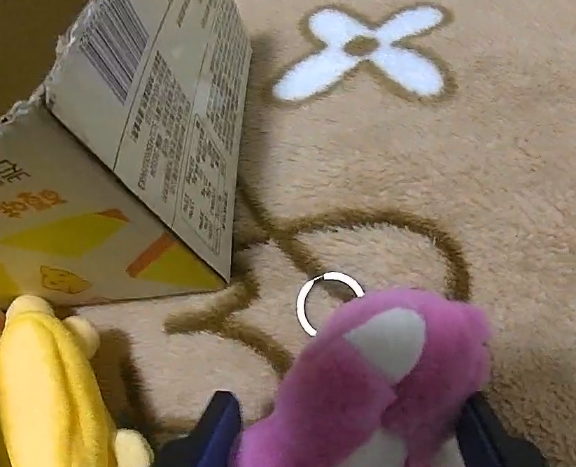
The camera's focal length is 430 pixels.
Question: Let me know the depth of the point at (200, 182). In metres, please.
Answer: 0.148 metres.

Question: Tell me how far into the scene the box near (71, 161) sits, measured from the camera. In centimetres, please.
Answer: Around 9.0 centimetres.

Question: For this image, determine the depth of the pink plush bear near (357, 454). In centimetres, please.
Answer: Looks like 9.0 centimetres.

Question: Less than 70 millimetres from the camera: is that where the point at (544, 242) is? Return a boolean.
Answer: false

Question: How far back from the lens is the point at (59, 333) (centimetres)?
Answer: 13.7 centimetres.

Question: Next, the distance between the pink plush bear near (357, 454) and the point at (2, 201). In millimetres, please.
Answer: Around 113 millimetres.

